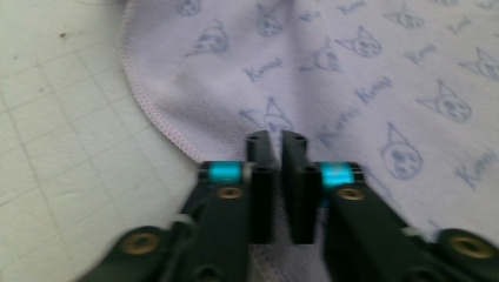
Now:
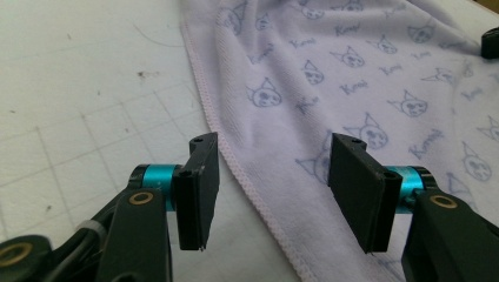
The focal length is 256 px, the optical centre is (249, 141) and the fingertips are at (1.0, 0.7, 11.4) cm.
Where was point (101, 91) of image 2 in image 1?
[19, 55]
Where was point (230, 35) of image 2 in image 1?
out of view
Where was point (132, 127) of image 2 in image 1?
[47, 87]
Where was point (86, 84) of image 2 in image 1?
[3, 50]
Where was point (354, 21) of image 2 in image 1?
out of view
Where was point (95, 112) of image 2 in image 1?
[10, 76]
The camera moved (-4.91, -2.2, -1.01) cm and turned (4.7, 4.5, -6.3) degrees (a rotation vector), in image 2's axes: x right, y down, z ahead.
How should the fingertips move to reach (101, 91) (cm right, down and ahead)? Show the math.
In image 1: (19, 55)
Lens distortion: small
With the camera's turn undone = (19, 55) rotated by (-4.7, -4.5, 6.3) degrees = (-2, 46)
Disparity in x = -2 - 101 = -103 px
Pixels from centre = -2 - 249 = -251 px
Depth = (focal length * move right - pixels from centre * move ahead) / disparity = (256 * (-4.91) - (-251) * (-1.01)) / (-103) = (-1256.96 - 253.51) / (-103) = -1510.47 / (-103) = 14.7 cm
Right of the camera = (x - centre x) * depth / focal length = (101 - 249) * 14.7 / 256 = -8.5 cm
Down from the camera = (y - centre y) * depth / focal length = (91 - 141) * 14.7 / 256 = -2.9 cm
Offset = (right, down, depth) - fingertips = (-8.5, -2.9, 14.7) - (1.0, 0.7, 11.4) = (-9.5, -3.6, 3.3) cm
Is that point where the fingertips would close? no
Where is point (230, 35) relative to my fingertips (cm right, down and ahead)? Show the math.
In image 1: out of view, so can't triangulate
Depth by eye ≈ 18.9 cm
Right of the camera = (x - centre x) * depth / focal length = (230 - 249) * 18.9 / 256 = -1.4 cm
Down from the camera = (y - centre y) * depth / focal length = (35 - 141) * 18.9 / 256 = -7.8 cm
Offset = (right, down, depth) - fingertips = (-1.4, -7.8, 18.9) - (1.0, 0.7, 11.4) = (-2.4, -8.5, 7.5) cm
Is that point where the fingertips would close? no
